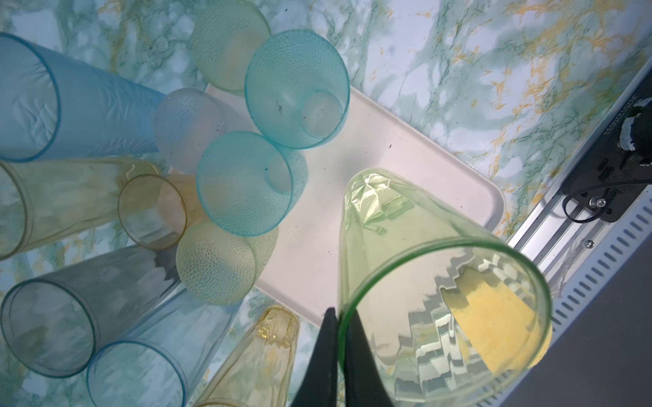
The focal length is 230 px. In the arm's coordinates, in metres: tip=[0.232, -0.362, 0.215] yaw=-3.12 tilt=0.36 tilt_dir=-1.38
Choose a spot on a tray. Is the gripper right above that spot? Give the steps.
Tray: at (377, 140)
Where the gripper would land: (347, 212)
Gap right in the picture ≈ 0.036 m
Gap up in the picture ≈ 0.085 m
Picture right, in the arm's axes = (cos(yaw), sin(yaw)) = (cos(-3.12), sin(-3.12)) = (-1.000, -0.022)
Picture up, in the arm's axes = (-sin(yaw), cos(yaw)) = (0.022, -1.000)
Move = gap right × picture right + gap up × picture up = 0.036 × (-1.000, -0.022) + 0.085 × (0.022, -1.000) = (-0.034, -0.086) m
New position = tip + move = (0.232, -0.362) + (-0.034, -0.086) = (0.198, -0.448) m
Distance to move = √((-0.034)² + (-0.086)²) = 0.092 m
Lined up (within 0.02 m)? 0.092 ≥ 0.02, so no
